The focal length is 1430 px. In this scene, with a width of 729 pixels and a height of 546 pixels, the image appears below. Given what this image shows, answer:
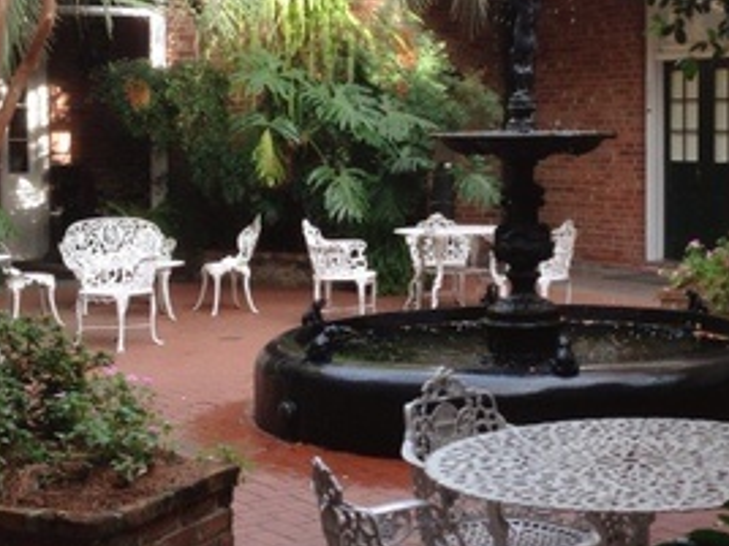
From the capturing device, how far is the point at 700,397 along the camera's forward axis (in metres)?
6.78

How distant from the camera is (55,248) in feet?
53.2

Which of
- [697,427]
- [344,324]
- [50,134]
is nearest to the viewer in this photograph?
[697,427]

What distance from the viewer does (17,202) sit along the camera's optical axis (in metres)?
15.8

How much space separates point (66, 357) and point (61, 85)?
1124 cm

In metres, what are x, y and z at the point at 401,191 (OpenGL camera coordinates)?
(0.36, 0.80, -14.02)

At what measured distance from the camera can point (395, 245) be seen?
559 inches

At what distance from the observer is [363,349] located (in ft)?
28.0

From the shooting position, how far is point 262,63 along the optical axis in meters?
13.5

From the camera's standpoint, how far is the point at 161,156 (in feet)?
49.5

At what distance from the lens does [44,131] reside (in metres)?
16.0

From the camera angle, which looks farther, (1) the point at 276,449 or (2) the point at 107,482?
(1) the point at 276,449

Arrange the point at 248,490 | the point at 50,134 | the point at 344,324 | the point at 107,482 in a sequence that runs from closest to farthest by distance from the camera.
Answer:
1. the point at 107,482
2. the point at 248,490
3. the point at 344,324
4. the point at 50,134

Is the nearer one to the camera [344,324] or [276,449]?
[276,449]

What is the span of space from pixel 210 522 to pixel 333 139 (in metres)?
8.88

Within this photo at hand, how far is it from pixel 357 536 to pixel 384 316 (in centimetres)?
594

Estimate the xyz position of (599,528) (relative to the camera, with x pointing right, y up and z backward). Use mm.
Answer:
(610, -662, -3721)

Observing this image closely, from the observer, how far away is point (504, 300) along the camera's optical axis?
772 centimetres

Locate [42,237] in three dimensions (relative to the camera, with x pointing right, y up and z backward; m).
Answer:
(-3.48, 0.40, -16.09)

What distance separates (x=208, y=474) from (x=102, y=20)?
11.4m

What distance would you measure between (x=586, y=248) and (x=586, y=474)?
42.9 feet

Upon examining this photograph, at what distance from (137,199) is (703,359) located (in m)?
9.98

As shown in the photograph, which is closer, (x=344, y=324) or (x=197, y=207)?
(x=344, y=324)
